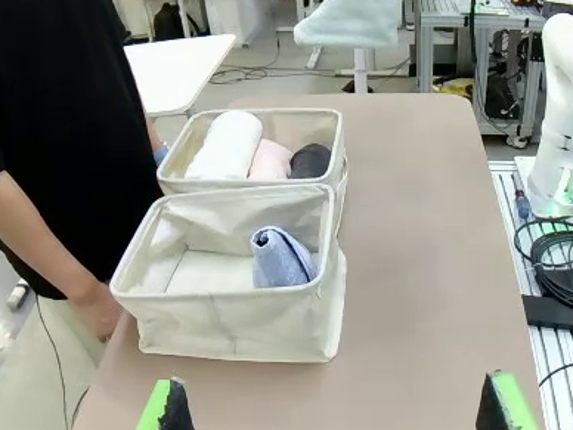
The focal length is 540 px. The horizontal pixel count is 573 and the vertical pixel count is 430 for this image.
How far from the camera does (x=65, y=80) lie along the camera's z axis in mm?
736

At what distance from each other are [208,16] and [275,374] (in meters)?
4.22

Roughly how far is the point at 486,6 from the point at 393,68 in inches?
58.41

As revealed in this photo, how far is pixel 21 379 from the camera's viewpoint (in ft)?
5.91

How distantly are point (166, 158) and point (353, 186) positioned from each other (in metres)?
0.34

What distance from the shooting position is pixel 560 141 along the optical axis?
3.320ft

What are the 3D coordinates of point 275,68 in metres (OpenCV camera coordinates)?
(-0.091, -1.100, 3.930)

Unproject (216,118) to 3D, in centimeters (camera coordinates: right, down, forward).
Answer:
(-12.9, -17.6, 96.4)

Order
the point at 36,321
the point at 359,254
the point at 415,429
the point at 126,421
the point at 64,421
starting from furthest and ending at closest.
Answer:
the point at 36,321 > the point at 64,421 > the point at 359,254 > the point at 126,421 > the point at 415,429

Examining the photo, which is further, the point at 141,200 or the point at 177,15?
the point at 177,15

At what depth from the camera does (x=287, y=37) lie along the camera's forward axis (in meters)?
4.50

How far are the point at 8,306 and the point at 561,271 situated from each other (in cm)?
216.2

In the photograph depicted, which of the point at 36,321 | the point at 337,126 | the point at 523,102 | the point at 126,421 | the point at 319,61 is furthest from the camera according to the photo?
the point at 319,61

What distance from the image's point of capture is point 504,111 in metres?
2.71

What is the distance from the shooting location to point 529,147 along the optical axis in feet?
8.78

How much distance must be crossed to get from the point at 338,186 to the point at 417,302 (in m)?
0.23

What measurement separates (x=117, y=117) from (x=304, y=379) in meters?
0.52

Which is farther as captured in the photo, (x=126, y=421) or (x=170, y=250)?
(x=170, y=250)

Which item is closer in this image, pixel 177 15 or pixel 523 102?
pixel 523 102

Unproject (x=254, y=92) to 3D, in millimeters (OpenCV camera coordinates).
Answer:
(-224, -846, 3628)

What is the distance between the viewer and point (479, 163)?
3.258 feet

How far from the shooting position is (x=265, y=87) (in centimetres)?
366.8

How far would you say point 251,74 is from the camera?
3909mm
